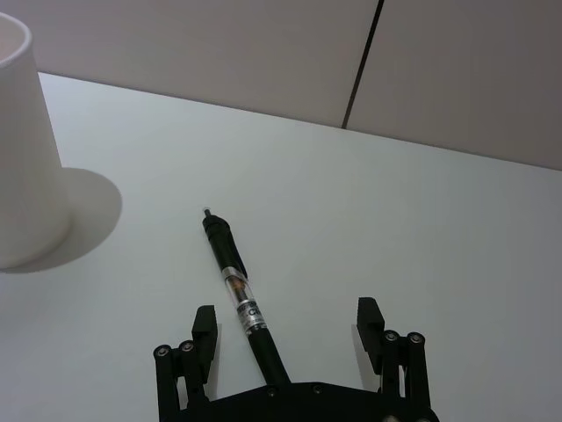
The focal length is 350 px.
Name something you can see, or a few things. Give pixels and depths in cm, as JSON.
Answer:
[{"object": "pen holder", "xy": [22, 158], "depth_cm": 17.5}]

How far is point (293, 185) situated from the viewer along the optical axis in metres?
0.299

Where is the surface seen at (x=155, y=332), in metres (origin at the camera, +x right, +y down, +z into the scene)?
(-0.069, 0.069, 0.195)

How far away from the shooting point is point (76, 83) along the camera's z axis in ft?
1.142

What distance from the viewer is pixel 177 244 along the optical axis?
23.9 centimetres

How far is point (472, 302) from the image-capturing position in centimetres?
24.4

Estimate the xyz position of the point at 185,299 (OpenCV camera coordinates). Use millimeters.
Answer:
(-57, 54, 212)

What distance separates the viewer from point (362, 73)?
1.047 feet

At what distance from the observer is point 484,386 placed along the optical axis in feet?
0.673

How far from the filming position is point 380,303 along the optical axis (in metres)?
0.231

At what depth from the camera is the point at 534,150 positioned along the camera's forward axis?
0.351 meters

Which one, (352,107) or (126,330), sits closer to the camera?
(126,330)

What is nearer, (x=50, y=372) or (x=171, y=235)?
(x=50, y=372)

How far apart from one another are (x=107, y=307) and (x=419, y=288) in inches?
8.06

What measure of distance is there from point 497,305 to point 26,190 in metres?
0.310

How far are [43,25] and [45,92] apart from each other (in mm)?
63

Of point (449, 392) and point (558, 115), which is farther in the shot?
point (558, 115)

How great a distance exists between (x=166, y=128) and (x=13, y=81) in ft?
0.576
